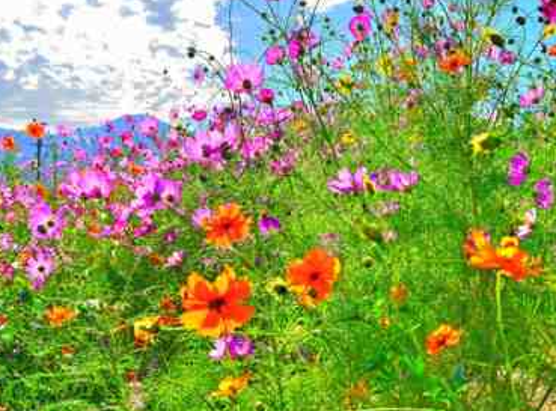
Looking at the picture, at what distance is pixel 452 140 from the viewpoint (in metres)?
2.08

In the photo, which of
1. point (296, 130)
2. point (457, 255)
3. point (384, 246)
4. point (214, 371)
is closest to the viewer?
point (384, 246)

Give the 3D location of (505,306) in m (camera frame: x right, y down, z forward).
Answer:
(0.53, 0.23, 1.84)

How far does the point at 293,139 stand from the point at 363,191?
4.59 ft

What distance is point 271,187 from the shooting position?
113 inches

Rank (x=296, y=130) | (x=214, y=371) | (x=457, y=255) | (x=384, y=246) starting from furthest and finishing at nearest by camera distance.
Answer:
1. (x=296, y=130)
2. (x=214, y=371)
3. (x=457, y=255)
4. (x=384, y=246)

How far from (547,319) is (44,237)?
2.65 m

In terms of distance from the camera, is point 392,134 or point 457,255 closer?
point 457,255

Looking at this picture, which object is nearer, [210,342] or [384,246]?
[384,246]

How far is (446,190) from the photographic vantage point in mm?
2117

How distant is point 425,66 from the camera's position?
8.31ft

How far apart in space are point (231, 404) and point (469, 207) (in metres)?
0.85

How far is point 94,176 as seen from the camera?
2809mm

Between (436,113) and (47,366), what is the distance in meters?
1.72

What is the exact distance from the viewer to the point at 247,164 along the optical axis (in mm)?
2800

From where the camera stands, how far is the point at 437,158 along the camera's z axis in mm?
2152

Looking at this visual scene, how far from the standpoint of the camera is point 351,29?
10.3ft

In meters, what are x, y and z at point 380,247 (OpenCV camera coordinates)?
(0.22, 0.09, 1.72)

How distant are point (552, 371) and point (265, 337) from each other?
964 mm

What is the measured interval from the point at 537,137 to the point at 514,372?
1.02 m

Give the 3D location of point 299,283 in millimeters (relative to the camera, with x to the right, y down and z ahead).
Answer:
(34, 124, 1263)

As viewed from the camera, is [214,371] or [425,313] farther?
[214,371]

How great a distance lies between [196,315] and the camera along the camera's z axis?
4.01 feet
